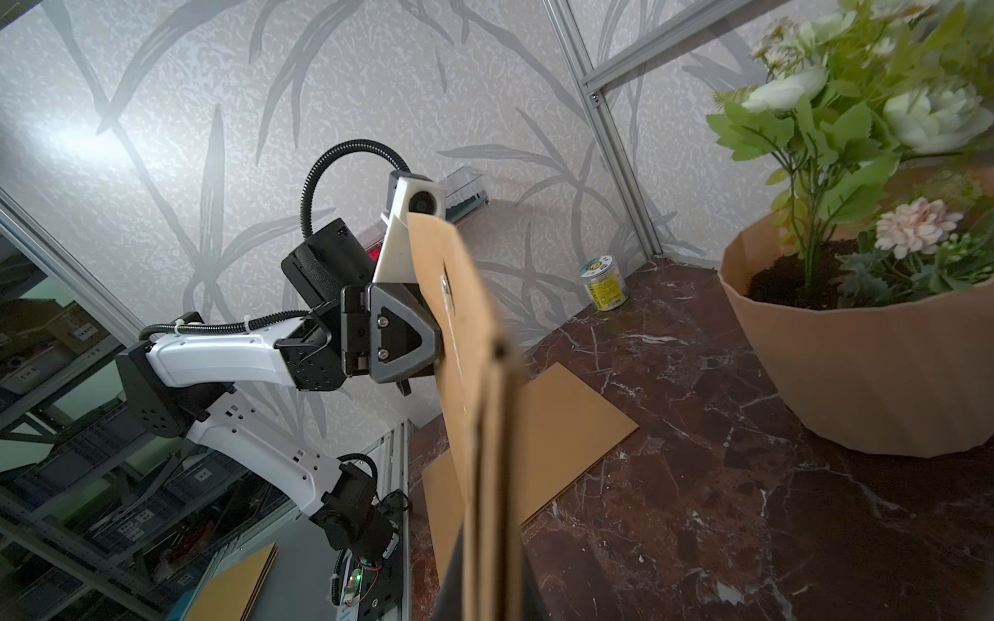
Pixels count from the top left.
Need to know: does aligning with the flower pot at pixel (881, 378) require a leftward move of the jaws? Format: JSON
Answer:
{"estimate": false}
if the hand moves 8.1 centimeters straight ahead, does it still fall short of the flower pot at pixel (881, 378)
Format: JSON
Answer:
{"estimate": true}
